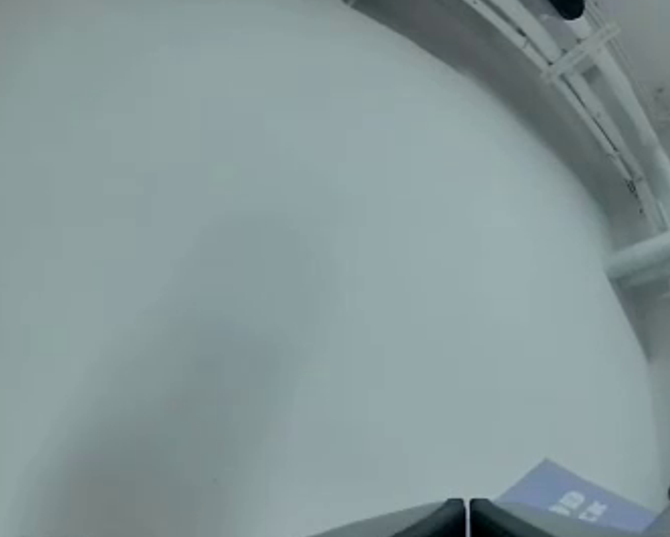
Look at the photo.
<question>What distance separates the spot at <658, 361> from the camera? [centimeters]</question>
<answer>103.9 centimeters</answer>
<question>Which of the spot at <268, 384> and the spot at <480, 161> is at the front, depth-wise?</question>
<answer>the spot at <268, 384></answer>
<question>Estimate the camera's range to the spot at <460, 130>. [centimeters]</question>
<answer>109.5 centimeters</answer>
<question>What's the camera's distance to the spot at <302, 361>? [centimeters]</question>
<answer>51.3 centimeters</answer>
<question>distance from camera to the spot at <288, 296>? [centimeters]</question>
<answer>56.0 centimeters</answer>
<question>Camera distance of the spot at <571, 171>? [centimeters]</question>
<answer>152.6 centimeters</answer>
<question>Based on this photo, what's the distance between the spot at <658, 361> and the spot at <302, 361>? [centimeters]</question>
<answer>197.3 centimeters</answer>
